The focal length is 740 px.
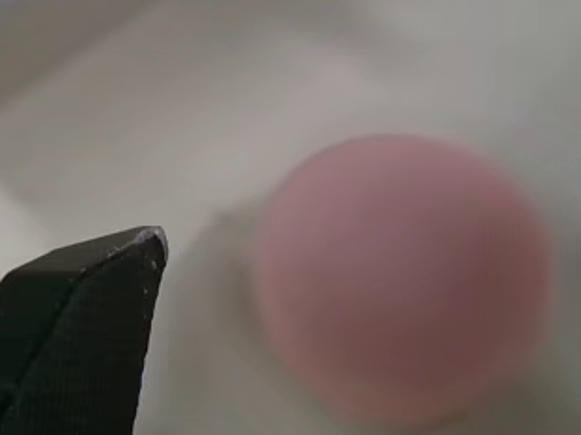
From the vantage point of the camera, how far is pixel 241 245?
0.465 feet

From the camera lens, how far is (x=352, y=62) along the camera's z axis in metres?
0.18

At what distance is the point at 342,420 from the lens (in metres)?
0.12

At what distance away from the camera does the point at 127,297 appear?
0.09m

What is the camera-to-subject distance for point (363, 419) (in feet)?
0.41

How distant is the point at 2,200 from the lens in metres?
0.16

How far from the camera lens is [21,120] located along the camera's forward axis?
174mm

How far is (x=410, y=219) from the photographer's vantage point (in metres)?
0.14
